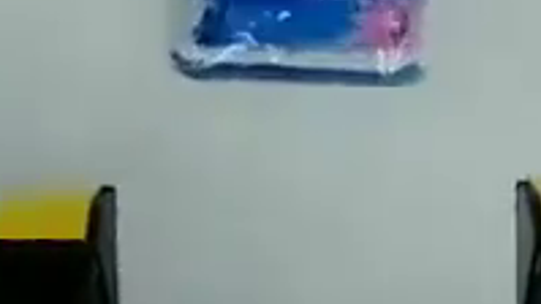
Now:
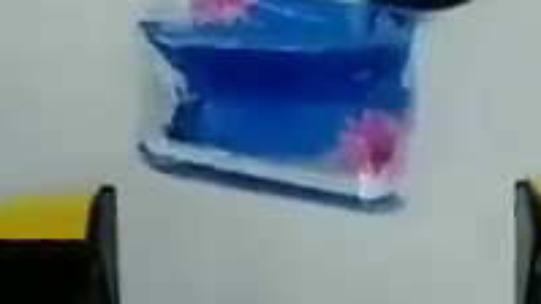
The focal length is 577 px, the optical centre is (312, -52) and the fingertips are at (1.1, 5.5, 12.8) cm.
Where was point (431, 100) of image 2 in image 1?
out of view
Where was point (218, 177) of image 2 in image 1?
[245, 73]
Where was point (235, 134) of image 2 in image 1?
[259, 28]
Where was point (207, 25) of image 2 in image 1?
out of view
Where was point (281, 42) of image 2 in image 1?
out of view
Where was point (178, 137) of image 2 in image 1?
[206, 40]
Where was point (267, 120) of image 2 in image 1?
[287, 12]
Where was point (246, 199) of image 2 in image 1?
[270, 90]
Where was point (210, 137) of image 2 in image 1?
[236, 35]
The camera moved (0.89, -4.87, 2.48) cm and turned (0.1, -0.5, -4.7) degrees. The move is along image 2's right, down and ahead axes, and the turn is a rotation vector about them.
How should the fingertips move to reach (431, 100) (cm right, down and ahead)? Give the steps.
Same point in image 1: out of view, so can't triangulate
Estimated depth ≈ 26.9 cm
Right of the camera ≈ 5.8 cm
Down from the camera ≈ 7.4 cm
Offset = (right, down, depth) - fingertips = (5.8, 7.4, 26.9) - (1.1, 5.5, 12.8) = (4.7, 1.9, 14.1) cm
Would closing now pinch that exact spot? no
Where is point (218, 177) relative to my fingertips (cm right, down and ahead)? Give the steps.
Same point in image 1: (245, 73)
Lens distortion: too large to triangulate
Estimated depth ≈ 25.8 cm
Right of the camera ≈ -4.5 cm
Down from the camera ≈ 11.0 cm
Offset = (right, down, depth) - fingertips = (-4.5, 11.0, 25.8) - (1.1, 5.5, 12.8) = (-5.6, 5.5, 13.0) cm
Would closing now pinch that exact spot? no
